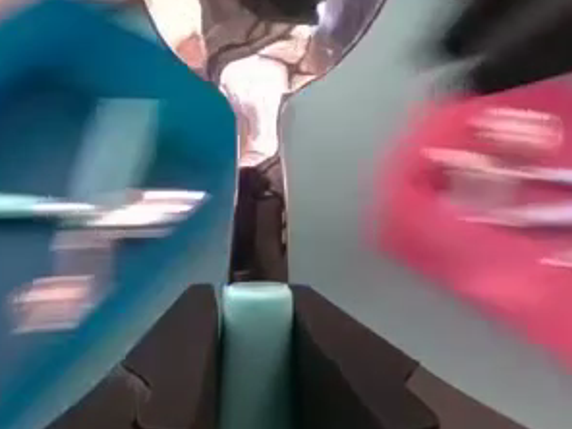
> From where this photo was taken, how far away is the spot at pixel <230, 400>? A rough figure will do.
Estimated at 9 cm.
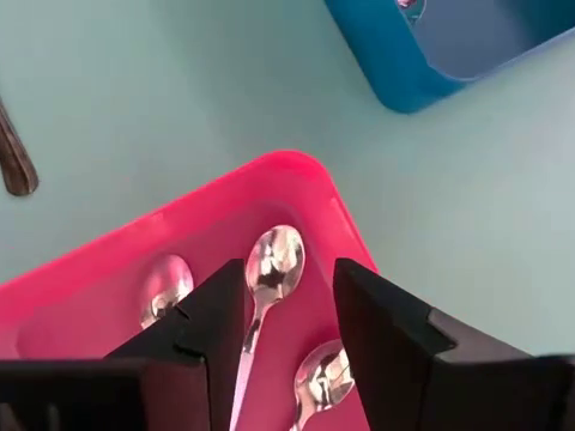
> From where this photo was taken, how far away is the shiny silver spoon at <274, 266>? A rough figure will do.
Estimated at 21 cm.
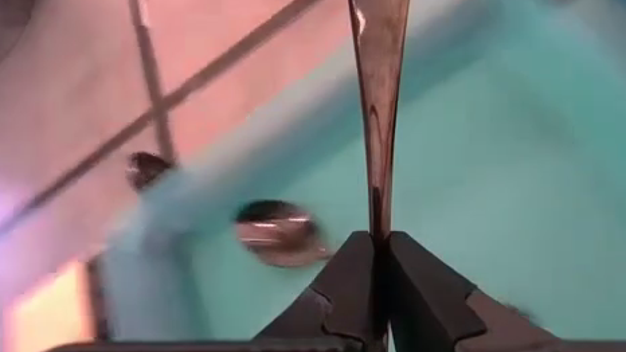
> From where this photo was taken, how far away is the turquoise bin at <551, 198>? A rough figure will do.
Estimated at 21 cm.
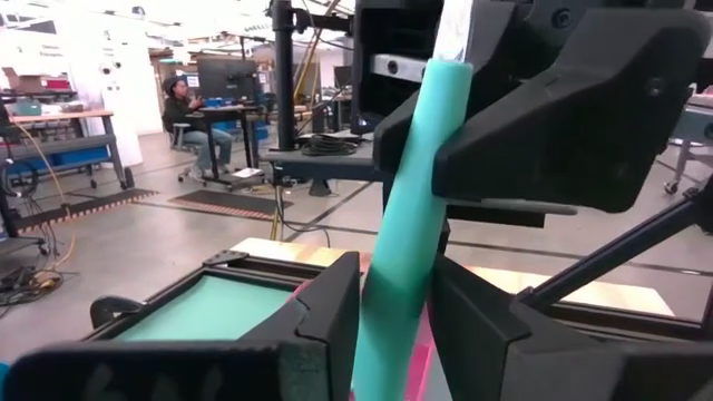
> From where this photo was taken, how far away is the turquoise-handled spoon at <402, 223>? A rough figure will do.
Estimated at 9 cm.
